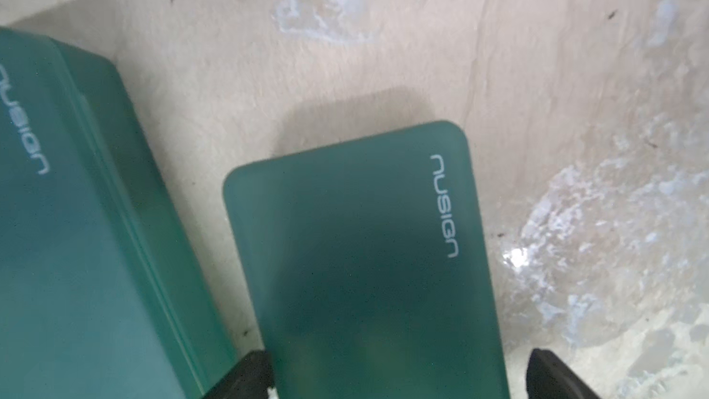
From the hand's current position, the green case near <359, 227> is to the left.
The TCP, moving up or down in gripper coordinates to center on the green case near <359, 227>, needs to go 3.9 centimetres up.
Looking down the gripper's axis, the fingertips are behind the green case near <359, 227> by 1.4 centimetres.
